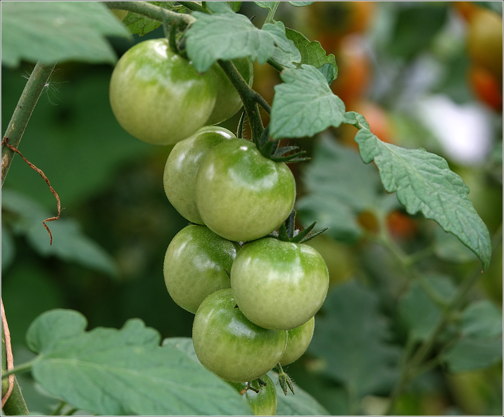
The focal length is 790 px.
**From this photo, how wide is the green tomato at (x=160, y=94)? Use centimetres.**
5 centimetres

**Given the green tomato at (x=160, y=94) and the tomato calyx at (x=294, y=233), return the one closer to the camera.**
the green tomato

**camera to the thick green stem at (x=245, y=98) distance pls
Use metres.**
0.38 metres

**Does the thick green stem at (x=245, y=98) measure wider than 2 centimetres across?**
no

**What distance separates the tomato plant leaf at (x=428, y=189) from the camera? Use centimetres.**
39 centimetres

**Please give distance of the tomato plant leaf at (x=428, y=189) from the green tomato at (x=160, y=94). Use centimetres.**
14 centimetres

